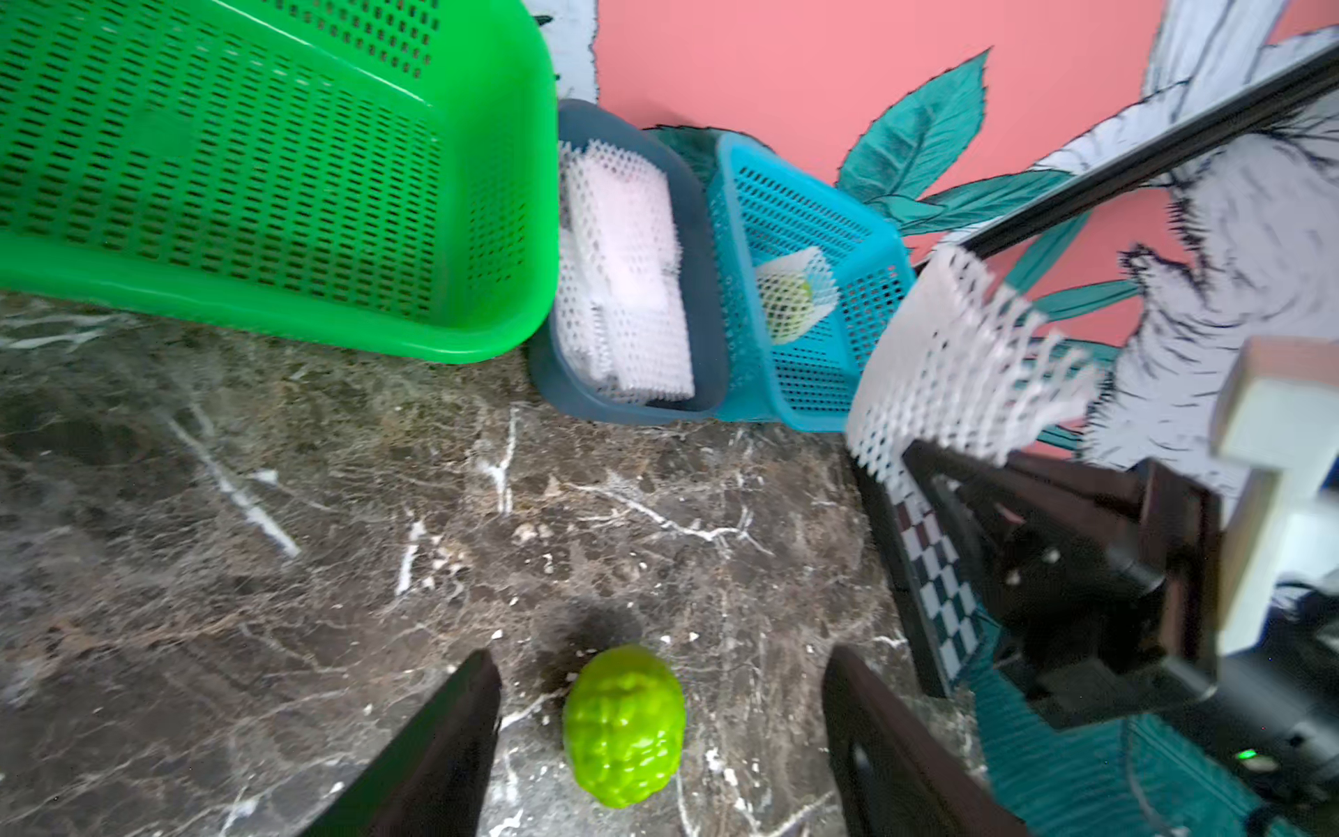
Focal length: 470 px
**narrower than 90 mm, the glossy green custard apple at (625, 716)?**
yes

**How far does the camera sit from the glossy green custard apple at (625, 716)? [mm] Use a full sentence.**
The distance from the camera to the glossy green custard apple at (625, 716) is 260 mm.

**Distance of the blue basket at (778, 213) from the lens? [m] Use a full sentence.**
From the lens, the blue basket at (778, 213) is about 0.523 m away.

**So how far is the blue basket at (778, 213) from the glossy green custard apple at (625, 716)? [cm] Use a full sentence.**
As the crow flies, the blue basket at (778, 213) to the glossy green custard apple at (625, 716) is 47.3 cm.

